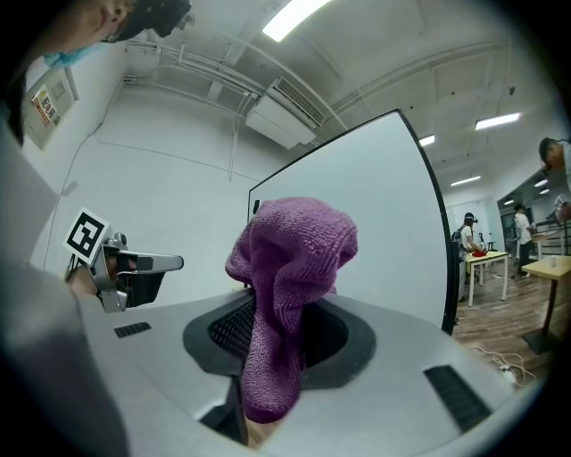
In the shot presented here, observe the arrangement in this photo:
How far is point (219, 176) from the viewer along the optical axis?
1.463 m

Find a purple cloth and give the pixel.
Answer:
(291, 259)

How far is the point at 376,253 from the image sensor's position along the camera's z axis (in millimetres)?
430

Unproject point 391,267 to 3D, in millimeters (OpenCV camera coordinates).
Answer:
(376, 149, 384)

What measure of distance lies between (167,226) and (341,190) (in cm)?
143.6

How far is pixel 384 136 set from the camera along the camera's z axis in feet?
1.390

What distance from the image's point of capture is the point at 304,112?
1.496 m

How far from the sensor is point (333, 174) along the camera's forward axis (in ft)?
1.983

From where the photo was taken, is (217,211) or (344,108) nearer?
(217,211)

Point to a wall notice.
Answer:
[46,101]

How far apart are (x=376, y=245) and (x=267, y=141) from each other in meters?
2.257

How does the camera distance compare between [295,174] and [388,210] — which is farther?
[295,174]

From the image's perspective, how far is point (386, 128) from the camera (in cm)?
41.5

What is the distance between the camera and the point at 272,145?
210.7 centimetres

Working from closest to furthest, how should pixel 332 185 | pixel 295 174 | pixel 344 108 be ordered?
pixel 332 185
pixel 295 174
pixel 344 108

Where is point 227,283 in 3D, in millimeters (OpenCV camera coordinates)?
(-594, 638, 1339)

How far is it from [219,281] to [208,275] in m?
0.142

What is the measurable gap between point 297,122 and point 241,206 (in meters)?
1.389

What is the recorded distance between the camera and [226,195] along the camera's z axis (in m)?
1.492
